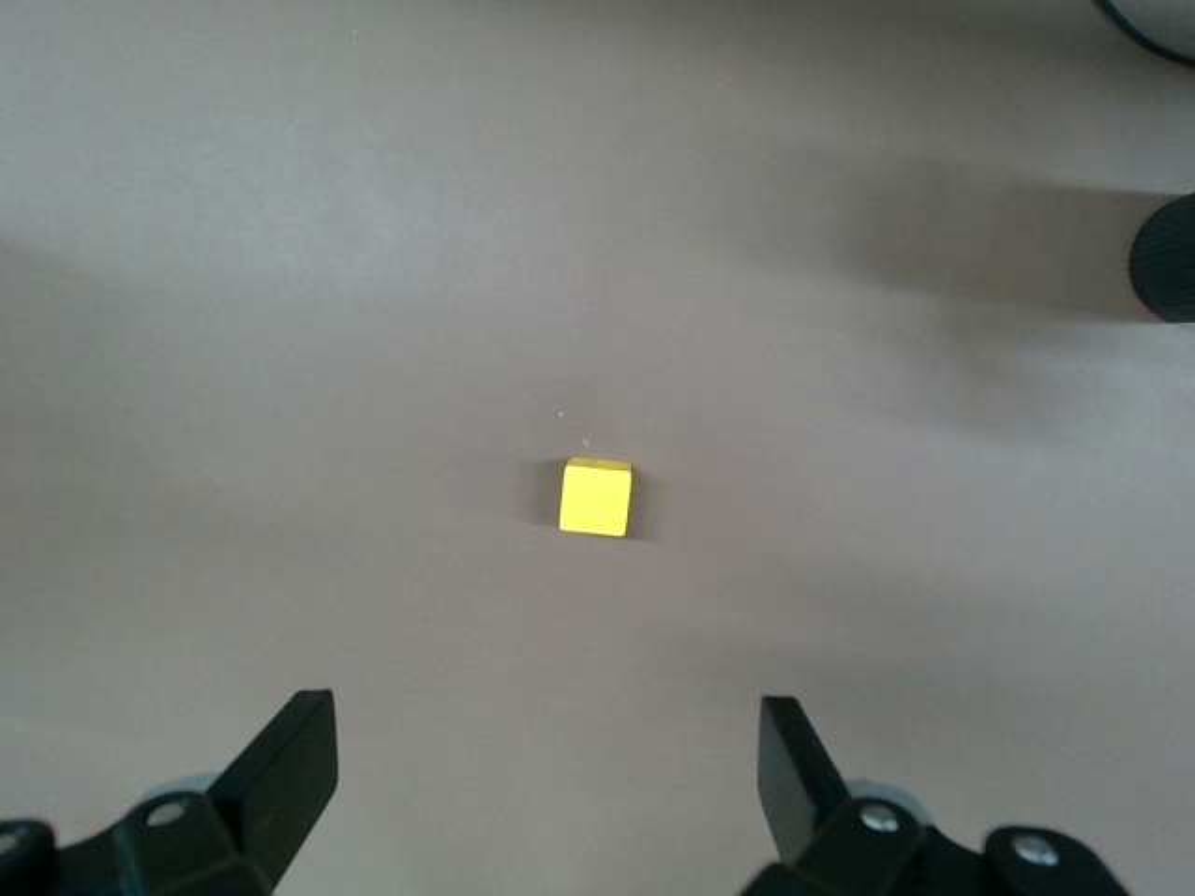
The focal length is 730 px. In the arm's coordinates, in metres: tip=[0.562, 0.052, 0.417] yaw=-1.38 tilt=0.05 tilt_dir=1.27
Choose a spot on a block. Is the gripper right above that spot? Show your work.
Block: pixel (594, 497)
Where the gripper would land: (603, 484)
Gap right in the picture ~ -0.007 m
Gap up in the picture ~ -0.010 m
Picture right, in the arm's axes = (cos(yaw), sin(yaw)) = (cos(-1.38), sin(-1.38)) = (0.190, -0.982)
Picture up, in the arm's axes = (-sin(yaw), cos(yaw)) = (0.982, 0.190)
Move = gap right * picture right + gap up * picture up = -0.007 * (0.190, -0.982) + (-0.010) * (0.982, 0.190) = (-0.011, 0.005) m
Target = tip + move = (0.562, 0.052) + (-0.011, 0.005) = (0.551, 0.057) m
Length of the move = sqrt((-0.011)**2 + 0.005**2) = 0.012 m
Lined up (within 0.02 m)? 0.012 < 0.02, so yes
